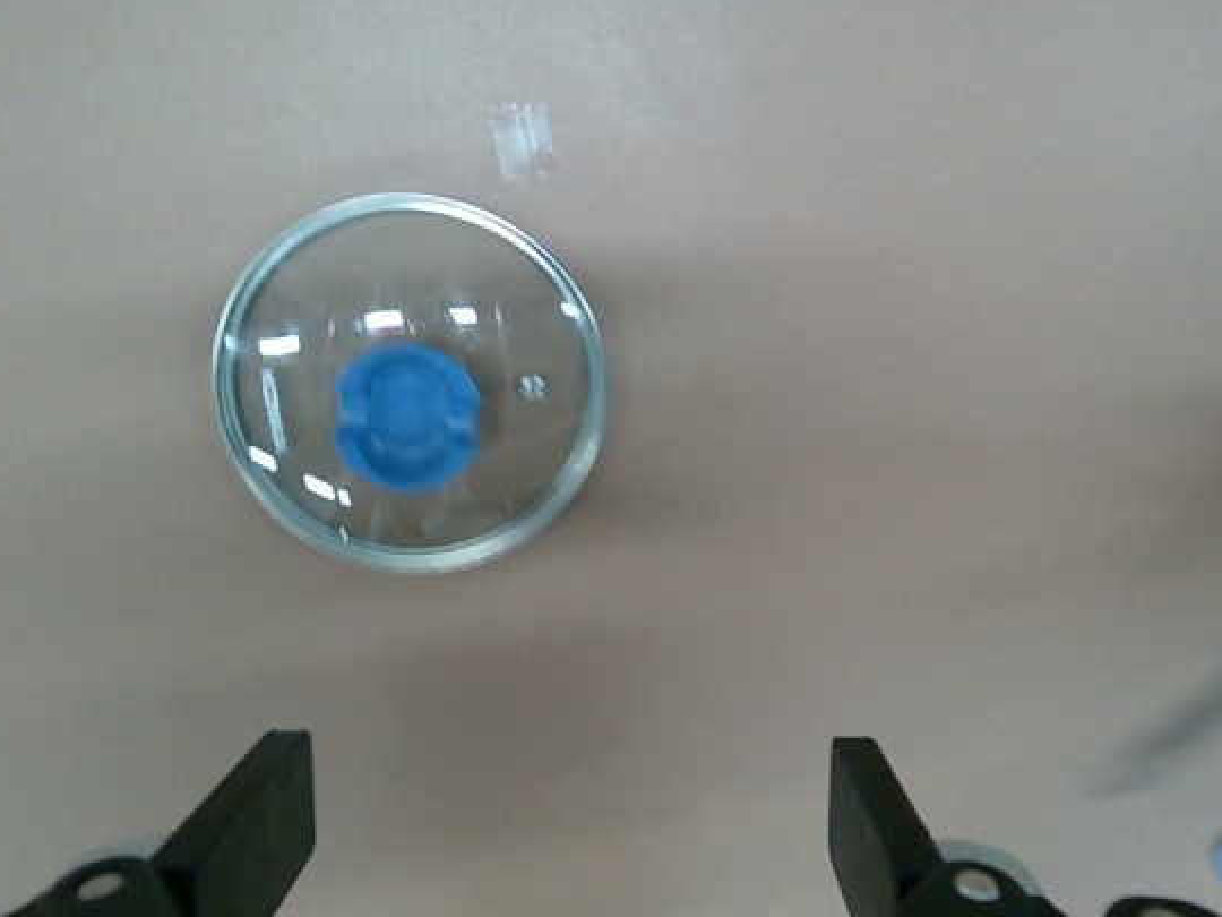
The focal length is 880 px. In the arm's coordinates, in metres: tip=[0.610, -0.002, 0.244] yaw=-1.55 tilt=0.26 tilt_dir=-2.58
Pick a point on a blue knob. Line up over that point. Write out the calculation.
Blue knob: pixel (406, 433)
Where the gripper would land: (532, 386)
Offset right in the picture: about -0.056 m
Offset up in the picture: about -0.010 m
Picture right, in the arm's axes = (cos(yaw), sin(yaw)) = (cos(-1.55), sin(-1.55)) = (0.021, -1.000)
Picture up, in the arm's axes = (-sin(yaw), cos(yaw)) = (1.000, 0.021)
Move = offset right * picture right + offset up * picture up = -0.056 * (0.021, -1.000) + (-0.010) * (1.000, 0.021) = (-0.011, 0.056) m
Goal = tip + move = (0.610, -0.002) + (-0.011, 0.056) = (0.599, 0.054) m
Distance to move = sqrt((-0.011)^2 + 0.056^2) = 0.057 m
Lined up already (within 0.02 m)? 0.057 >= 0.02, so no
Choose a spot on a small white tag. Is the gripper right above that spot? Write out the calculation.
Small white tag: pixel (521, 125)
Where the gripper would land: (532, 386)
Offset right in the picture: about 0.001 m
Offset up in the picture: about 0.116 m
Picture right, in the arm's axes = (cos(yaw), sin(yaw)) = (cos(-1.55), sin(-1.55)) = (0.021, -1.000)
Picture up, in the arm's axes = (-sin(yaw), cos(yaw)) = (1.000, 0.021)
Move = offset right * picture right + offset up * picture up = 0.001 * (0.021, -1.000) + 0.116 * (1.000, 0.021) = (0.116, 0.001) m
Goal = tip + move = (0.610, -0.002) + (0.116, 0.001) = (0.726, -0.001) m
Distance to move = sqrt(0.116^2 + 0.001^2) = 0.116 m
Lined up (within 0.02 m)? 0.116 >= 0.02, so no
